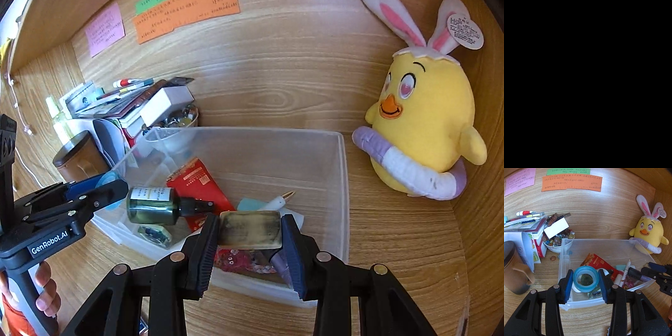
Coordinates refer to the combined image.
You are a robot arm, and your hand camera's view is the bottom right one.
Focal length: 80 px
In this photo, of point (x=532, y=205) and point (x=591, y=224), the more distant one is point (x=591, y=224).
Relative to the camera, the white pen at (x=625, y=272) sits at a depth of 0.198 meters.
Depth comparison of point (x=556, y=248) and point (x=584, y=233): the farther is point (x=584, y=233).
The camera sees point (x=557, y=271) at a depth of 0.212 meters.
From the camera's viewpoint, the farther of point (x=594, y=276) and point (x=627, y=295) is point (x=594, y=276).
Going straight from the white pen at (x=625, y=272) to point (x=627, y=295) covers 0.149 meters.
